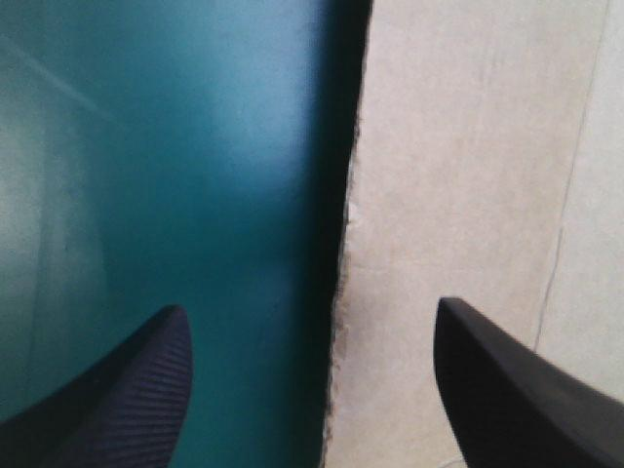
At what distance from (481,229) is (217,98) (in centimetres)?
10.5

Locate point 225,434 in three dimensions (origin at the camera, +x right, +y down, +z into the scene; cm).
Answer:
(-3.0, 8.2, 17.7)

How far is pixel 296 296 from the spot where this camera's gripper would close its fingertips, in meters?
0.05

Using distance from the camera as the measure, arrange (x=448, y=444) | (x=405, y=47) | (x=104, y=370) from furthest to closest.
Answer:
(x=448, y=444) → (x=405, y=47) → (x=104, y=370)

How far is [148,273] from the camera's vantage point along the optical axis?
0.16 metres

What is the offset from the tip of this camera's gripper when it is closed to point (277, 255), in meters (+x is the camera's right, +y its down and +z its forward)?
(-0.012, -0.016, 0.047)

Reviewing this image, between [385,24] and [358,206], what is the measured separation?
56 millimetres

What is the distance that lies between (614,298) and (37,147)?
0.23 metres

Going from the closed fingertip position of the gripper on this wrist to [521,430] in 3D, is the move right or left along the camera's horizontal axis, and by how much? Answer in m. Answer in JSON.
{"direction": "right", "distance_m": 0.032}

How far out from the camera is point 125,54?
0.14 meters

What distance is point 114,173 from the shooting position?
148mm

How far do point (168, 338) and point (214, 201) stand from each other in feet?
0.21

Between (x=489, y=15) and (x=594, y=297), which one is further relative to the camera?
(x=594, y=297)

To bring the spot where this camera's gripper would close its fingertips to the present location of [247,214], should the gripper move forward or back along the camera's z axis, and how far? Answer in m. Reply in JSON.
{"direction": "forward", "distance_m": 0.041}

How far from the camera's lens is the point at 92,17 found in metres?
0.14

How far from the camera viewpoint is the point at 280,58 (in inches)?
6.00

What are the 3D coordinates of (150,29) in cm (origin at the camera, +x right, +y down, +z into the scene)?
(-4.6, -5.3, 14.2)

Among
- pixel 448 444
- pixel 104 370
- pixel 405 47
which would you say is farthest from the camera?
pixel 448 444

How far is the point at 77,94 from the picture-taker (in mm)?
141

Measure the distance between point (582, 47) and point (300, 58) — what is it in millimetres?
104

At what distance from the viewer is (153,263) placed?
15.7 centimetres

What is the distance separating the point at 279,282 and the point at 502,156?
92 millimetres

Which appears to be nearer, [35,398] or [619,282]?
[35,398]

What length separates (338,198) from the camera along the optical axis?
0.17m

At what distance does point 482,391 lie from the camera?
0.304 feet

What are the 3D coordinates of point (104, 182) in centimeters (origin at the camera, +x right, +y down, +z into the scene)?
(-6.2, -0.8, 14.8)
